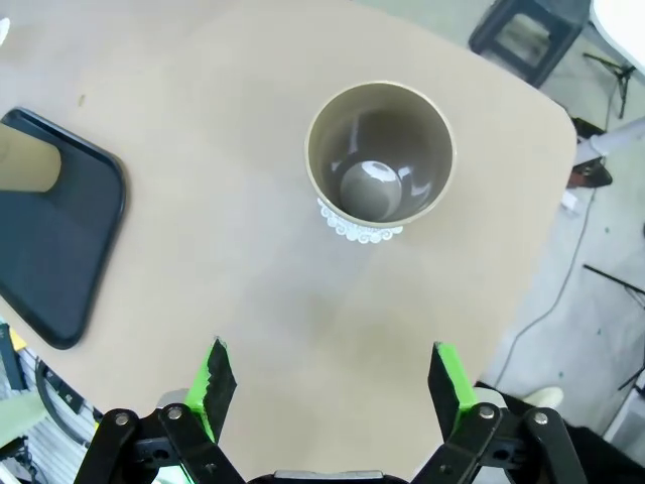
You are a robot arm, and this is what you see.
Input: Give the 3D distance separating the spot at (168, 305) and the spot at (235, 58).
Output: about 0.282 m
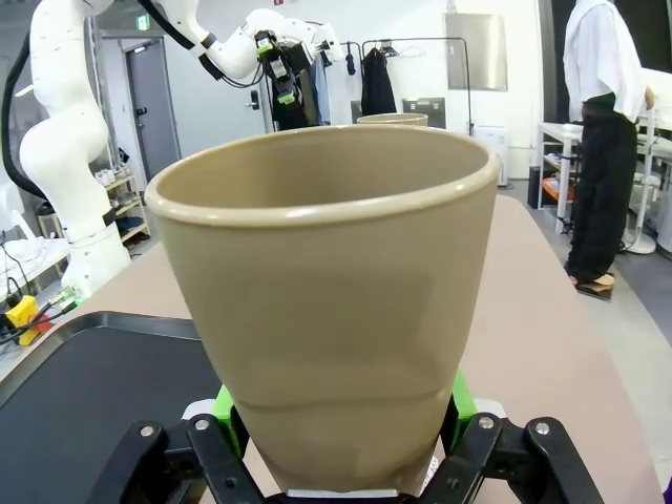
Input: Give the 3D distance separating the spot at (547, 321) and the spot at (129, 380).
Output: about 0.368 m
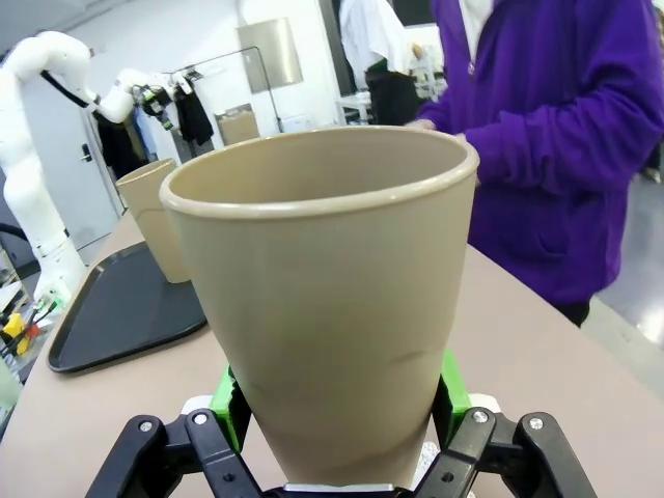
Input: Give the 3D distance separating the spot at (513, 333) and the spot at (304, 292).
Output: about 0.264 m
